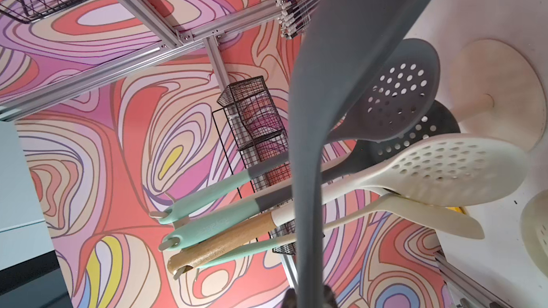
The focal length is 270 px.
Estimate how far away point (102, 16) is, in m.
0.55
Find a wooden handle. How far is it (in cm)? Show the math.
Location: (197, 255)
Opposite edges: (167, 268), (272, 219)
Size in pixels = sqrt((272 - 167)^2 + (268 - 219)^2) = 116 px
Actual size: about 11.9 cm
Distance = focal length * actual size / size in pixels = 270 * 11.9 / 116 = 27.7 cm
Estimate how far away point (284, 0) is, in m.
0.53
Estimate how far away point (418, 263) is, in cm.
71.1
